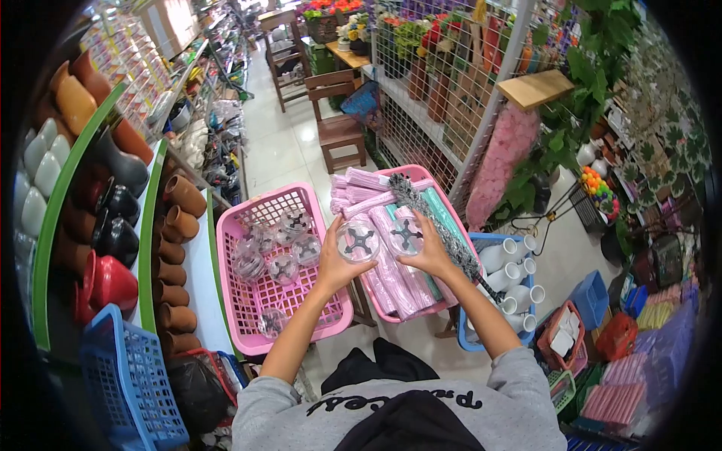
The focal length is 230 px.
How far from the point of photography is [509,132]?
528 mm

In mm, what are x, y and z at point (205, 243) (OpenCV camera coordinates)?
(-706, 90, 833)

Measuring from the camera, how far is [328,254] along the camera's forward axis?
42.1 cm

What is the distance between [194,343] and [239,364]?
0.210 metres

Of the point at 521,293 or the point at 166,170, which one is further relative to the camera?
the point at 166,170

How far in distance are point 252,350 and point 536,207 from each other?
1952 millimetres

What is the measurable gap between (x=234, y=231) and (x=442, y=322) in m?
1.226

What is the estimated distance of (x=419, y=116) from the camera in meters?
0.992

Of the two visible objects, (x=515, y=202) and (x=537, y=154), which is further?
(x=515, y=202)

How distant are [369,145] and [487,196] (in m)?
1.213

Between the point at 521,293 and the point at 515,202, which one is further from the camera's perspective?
the point at 515,202

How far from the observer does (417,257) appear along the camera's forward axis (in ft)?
1.481

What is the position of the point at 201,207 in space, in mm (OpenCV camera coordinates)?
(-785, -74, 896)

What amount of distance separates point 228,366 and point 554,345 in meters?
1.536

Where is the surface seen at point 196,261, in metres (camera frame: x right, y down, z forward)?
(-0.741, 0.165, 0.795)

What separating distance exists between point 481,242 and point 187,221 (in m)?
1.262

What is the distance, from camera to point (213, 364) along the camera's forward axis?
0.468 meters

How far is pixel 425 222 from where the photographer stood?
464 mm

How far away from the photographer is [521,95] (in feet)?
1.197

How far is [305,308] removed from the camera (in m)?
0.381

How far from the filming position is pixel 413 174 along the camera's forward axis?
0.755 metres
